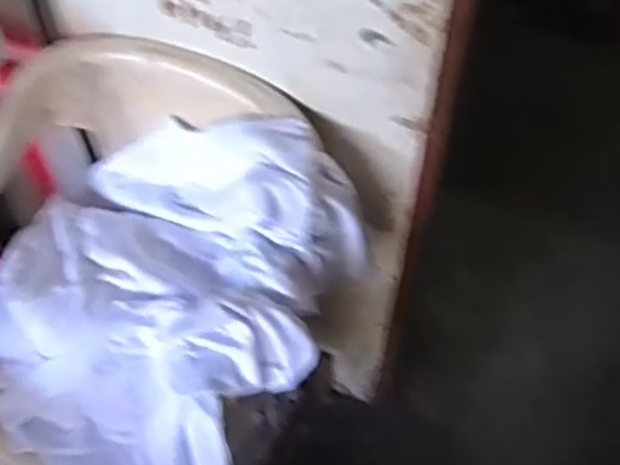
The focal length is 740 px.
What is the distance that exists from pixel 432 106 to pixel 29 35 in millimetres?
627

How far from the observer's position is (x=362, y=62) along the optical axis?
37.99 inches

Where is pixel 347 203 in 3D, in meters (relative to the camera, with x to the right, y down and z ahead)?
(0.049, -0.038, 0.996)

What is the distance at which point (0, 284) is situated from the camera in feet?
3.353

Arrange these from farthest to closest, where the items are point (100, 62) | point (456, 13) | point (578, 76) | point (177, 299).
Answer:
point (578, 76), point (100, 62), point (177, 299), point (456, 13)

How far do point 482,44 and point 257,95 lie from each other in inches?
48.83

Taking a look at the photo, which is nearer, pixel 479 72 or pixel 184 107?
pixel 184 107

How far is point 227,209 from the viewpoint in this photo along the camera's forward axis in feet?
3.621

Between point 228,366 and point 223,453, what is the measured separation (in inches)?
4.18

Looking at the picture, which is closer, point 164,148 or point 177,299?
point 177,299

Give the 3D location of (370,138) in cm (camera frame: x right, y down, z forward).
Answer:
(8.3, -13.1, 104.7)

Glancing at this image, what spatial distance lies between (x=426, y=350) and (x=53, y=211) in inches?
33.11

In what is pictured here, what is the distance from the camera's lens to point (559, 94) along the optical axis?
2018mm

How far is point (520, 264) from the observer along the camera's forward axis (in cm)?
213.2

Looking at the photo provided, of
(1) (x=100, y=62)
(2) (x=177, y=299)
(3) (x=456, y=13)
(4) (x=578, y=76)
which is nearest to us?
(3) (x=456, y=13)

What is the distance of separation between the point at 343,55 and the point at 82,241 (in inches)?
18.12

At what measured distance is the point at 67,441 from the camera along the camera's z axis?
103.5 cm

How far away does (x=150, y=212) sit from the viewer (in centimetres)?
114.5

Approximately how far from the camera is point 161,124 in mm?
1118

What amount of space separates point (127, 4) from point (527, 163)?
1368 mm

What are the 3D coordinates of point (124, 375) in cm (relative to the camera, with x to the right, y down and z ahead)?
(-25.7, 19.9, 100.4)

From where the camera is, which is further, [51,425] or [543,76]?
[543,76]

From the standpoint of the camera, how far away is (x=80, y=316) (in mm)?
994
